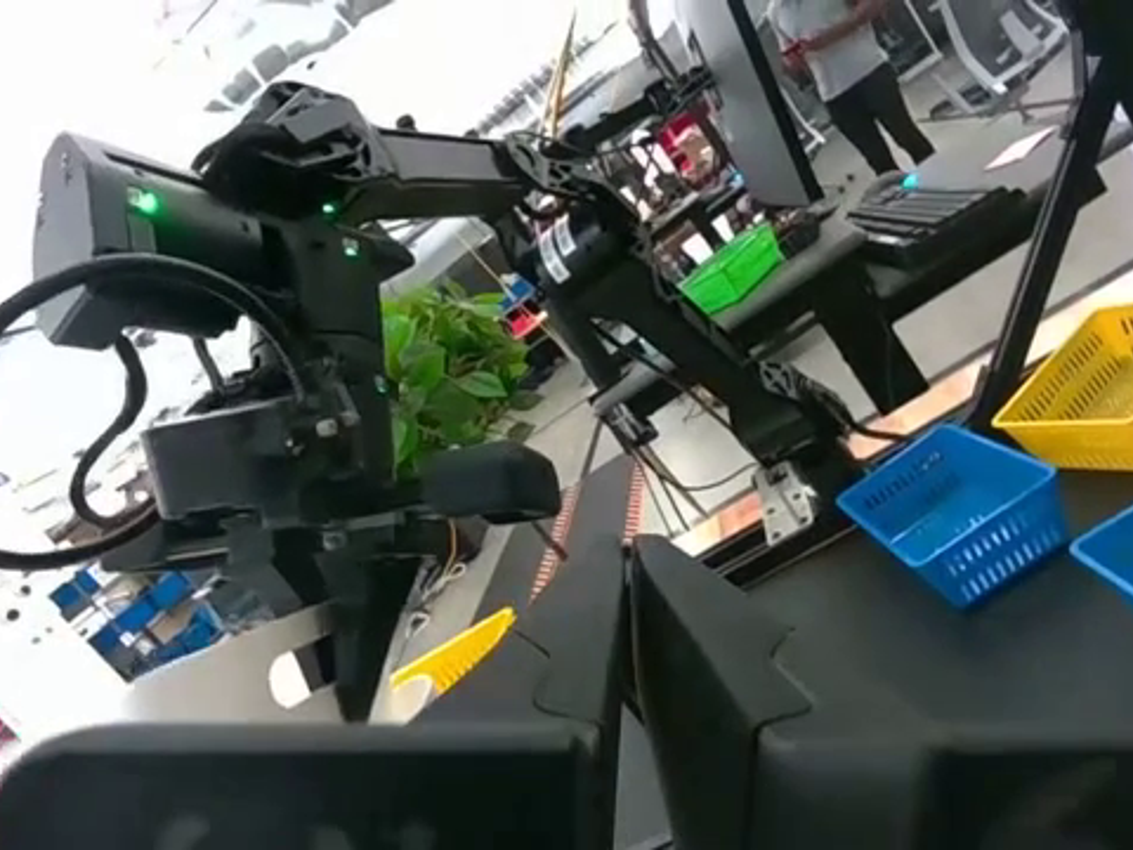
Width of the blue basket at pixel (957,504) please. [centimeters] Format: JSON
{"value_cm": 12.9}

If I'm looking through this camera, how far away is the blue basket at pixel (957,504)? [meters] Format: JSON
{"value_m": 0.617}

